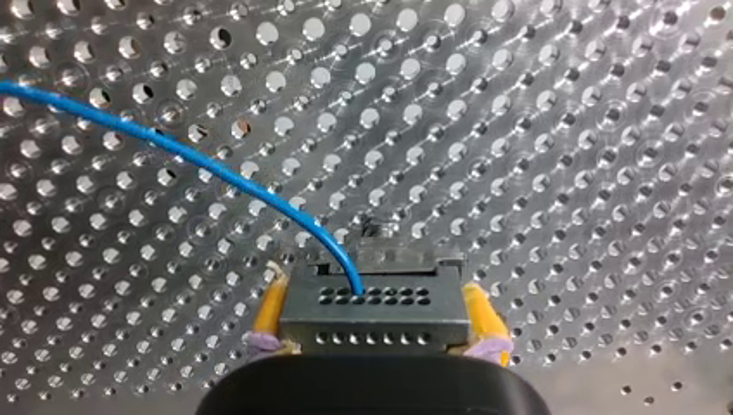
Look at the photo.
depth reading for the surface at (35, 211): 26.0 cm.
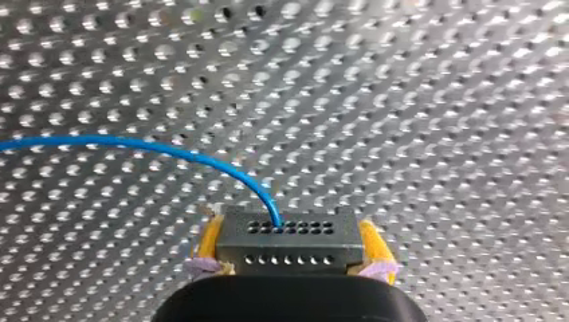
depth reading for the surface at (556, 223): 32.7 cm.
